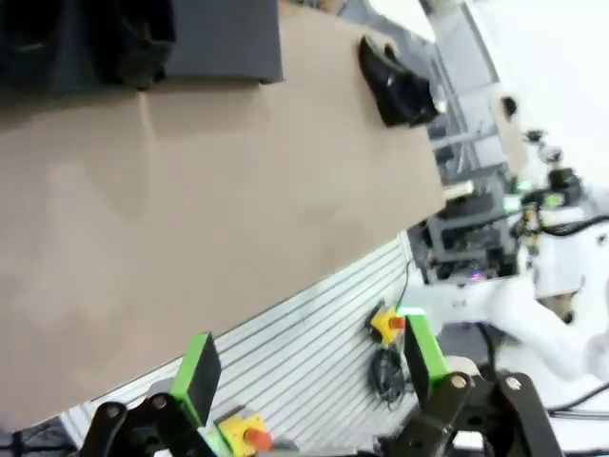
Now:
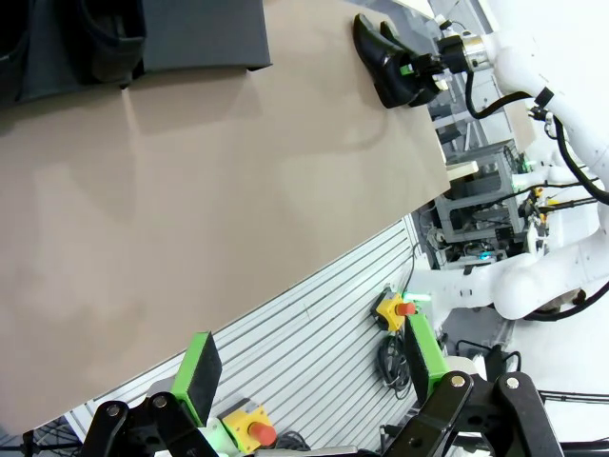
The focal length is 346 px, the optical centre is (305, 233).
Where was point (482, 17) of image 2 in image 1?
[481, 44]
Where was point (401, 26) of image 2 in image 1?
[401, 48]
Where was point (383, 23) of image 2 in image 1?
[386, 45]
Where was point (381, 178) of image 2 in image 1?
[380, 194]
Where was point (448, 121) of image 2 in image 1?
[443, 143]
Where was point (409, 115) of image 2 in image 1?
[408, 135]
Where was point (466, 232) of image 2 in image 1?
[457, 252]
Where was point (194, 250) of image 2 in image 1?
[203, 254]
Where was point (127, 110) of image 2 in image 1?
[142, 113]
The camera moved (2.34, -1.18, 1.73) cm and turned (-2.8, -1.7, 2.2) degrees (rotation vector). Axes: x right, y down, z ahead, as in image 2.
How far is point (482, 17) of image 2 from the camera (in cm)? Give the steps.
Match in image 1: (481, 44)
Lens distortion: too large to triangulate
Estimated depth ≈ 281.7 cm
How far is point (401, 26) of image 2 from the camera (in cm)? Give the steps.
Match in image 1: (401, 48)
Lens distortion: too large to triangulate
Estimated depth ≈ 302.9 cm
